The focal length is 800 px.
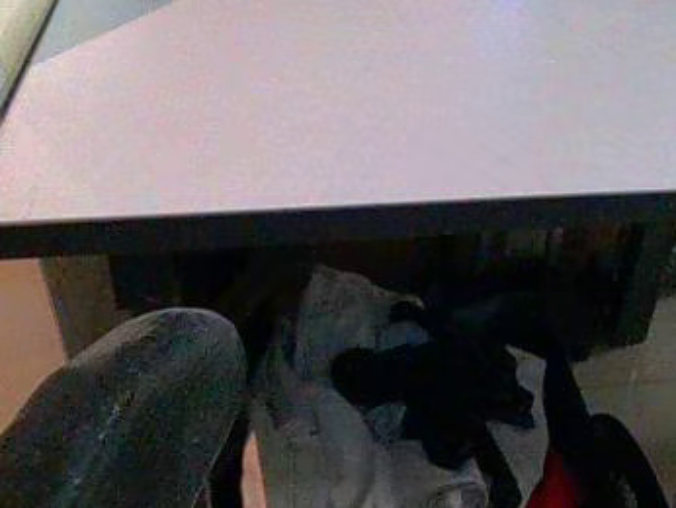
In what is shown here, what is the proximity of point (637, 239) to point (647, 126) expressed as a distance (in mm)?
784

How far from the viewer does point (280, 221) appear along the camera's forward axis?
0.303 m

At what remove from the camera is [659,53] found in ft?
1.459

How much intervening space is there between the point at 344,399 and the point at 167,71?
45.2cm

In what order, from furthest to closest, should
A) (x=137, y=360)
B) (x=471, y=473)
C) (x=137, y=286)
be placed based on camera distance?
1. (x=471, y=473)
2. (x=137, y=286)
3. (x=137, y=360)

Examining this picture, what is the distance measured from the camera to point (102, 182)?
1.036ft

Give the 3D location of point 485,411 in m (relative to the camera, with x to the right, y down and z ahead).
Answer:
(0.149, 0.160, 0.785)

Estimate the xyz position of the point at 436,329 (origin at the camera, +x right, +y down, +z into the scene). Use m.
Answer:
(0.109, 0.084, 0.866)

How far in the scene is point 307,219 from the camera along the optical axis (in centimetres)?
30.4

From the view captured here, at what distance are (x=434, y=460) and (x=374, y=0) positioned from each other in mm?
426

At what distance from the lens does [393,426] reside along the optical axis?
0.759 m

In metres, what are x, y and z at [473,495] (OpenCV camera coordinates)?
(0.125, 0.224, 0.716)

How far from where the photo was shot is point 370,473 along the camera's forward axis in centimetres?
72.3

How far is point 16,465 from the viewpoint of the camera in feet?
0.217

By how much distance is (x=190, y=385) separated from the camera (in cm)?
8.6

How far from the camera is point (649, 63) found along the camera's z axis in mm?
433

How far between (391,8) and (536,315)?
0.527 meters

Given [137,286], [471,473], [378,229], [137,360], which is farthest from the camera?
[471,473]

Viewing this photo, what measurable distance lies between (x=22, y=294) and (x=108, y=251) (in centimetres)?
17.7

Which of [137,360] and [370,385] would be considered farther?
[370,385]

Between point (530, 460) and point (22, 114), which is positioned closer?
point (22, 114)

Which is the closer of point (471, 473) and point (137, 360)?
point (137, 360)
